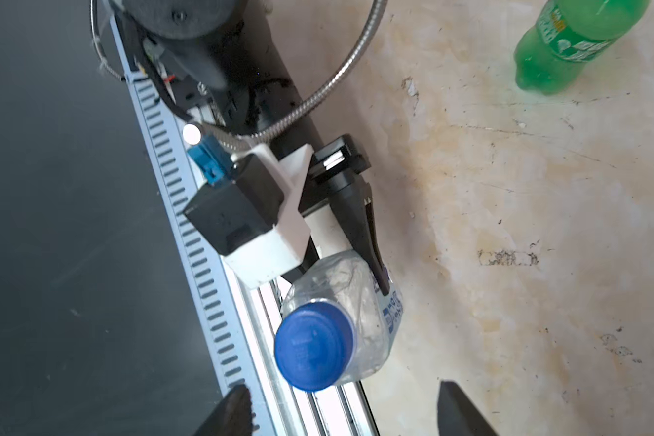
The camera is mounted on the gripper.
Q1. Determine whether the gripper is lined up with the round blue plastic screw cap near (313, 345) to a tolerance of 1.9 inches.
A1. Yes.

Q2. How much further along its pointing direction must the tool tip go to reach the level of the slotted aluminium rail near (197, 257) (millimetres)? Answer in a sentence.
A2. Only counting the approach direction, the slotted aluminium rail near (197, 257) is forward of the fingertip plane by 236 millimetres.

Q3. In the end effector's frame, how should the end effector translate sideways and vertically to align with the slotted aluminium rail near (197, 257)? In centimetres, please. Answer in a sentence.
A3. The gripper should go 16.0 centimetres to the left and 10.4 centimetres down.

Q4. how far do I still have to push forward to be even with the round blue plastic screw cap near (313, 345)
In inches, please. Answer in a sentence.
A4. The approach-axis offset between the TCP and the round blue plastic screw cap near (313, 345) is 1.5 inches.

